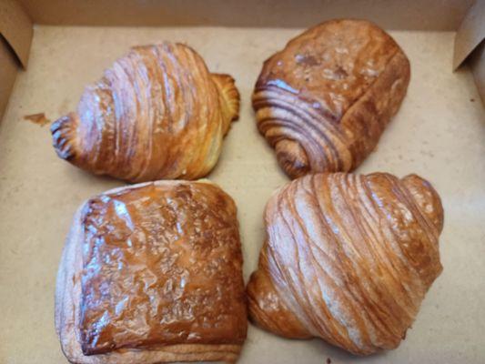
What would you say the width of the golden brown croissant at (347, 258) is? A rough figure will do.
111 mm
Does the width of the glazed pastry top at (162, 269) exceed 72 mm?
Yes
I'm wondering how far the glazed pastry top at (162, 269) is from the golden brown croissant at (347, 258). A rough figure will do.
106 mm
